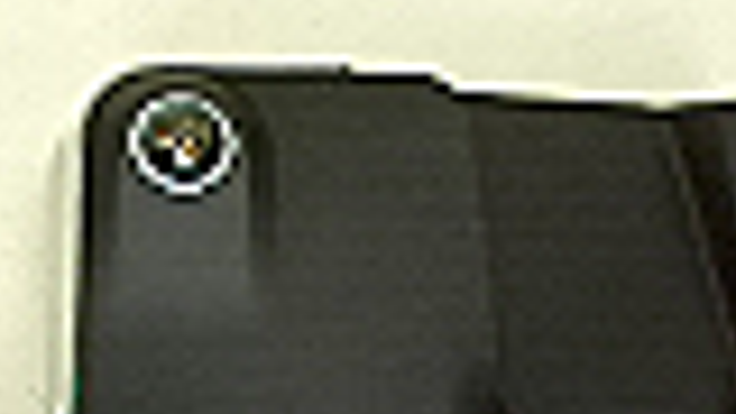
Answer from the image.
Does the spot at pixel x=234, y=289 sit beyond the 1 m mark from the camera? No
Quick sanity check: the spot at pixel x=703, y=133 more than 0.72 m out from the camera? No
How far into the scene is the spot at pixel x=243, y=207, counting from the camera? 0.473 m
what depth is the spot at pixel x=703, y=69 at 0.928 m
If I'm looking through this camera, how far away is the spot at pixel x=345, y=317? 0.462 m
